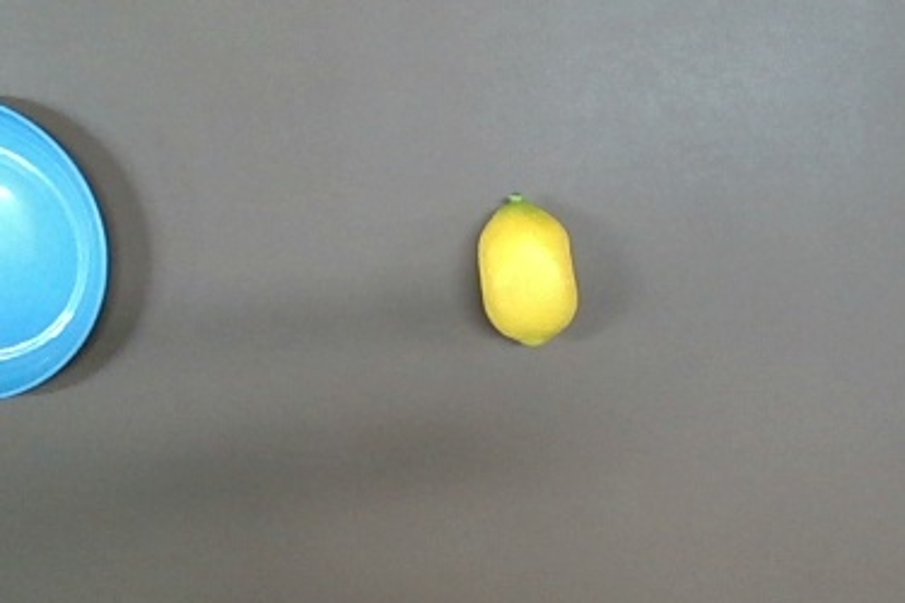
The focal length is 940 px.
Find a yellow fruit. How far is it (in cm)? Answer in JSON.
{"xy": [522, 247], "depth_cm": 55.4}
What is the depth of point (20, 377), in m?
0.61
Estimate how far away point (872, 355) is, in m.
0.61
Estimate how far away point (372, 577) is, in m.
0.65
